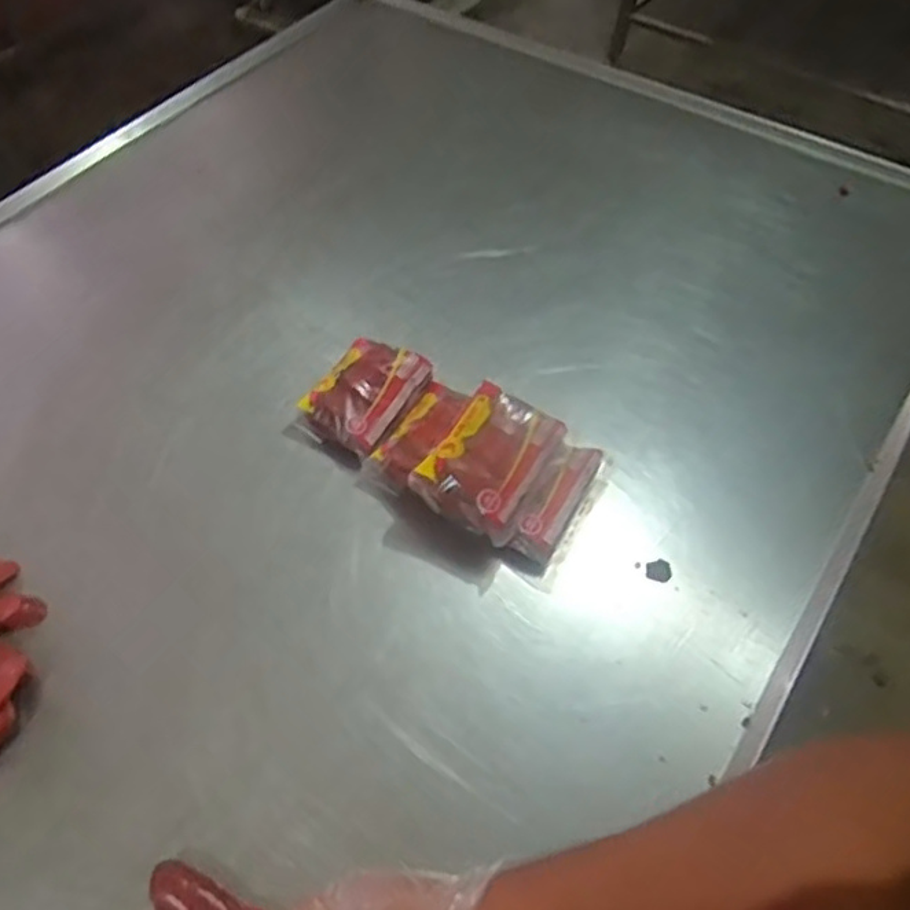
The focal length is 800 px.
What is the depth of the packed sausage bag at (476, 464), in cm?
77.9
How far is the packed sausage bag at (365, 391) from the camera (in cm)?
87.5
